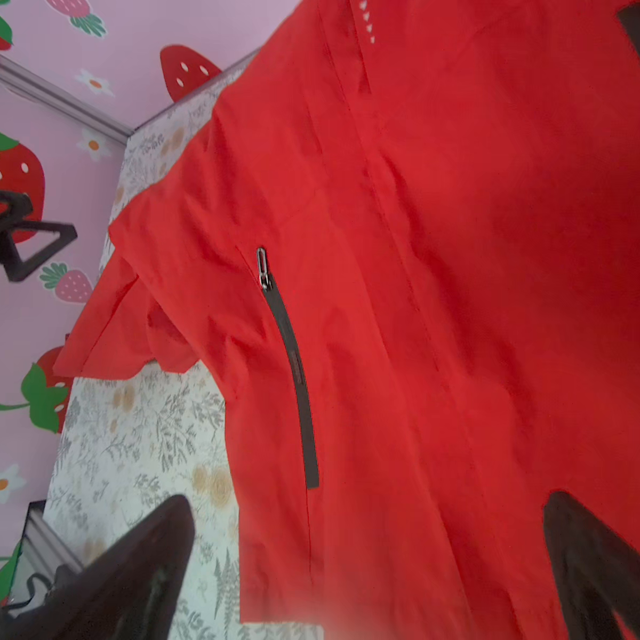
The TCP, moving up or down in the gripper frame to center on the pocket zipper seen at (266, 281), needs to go 0.036 metres down.
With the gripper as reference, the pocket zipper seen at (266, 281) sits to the left.
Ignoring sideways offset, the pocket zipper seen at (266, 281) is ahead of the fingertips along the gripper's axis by 0.251 metres.
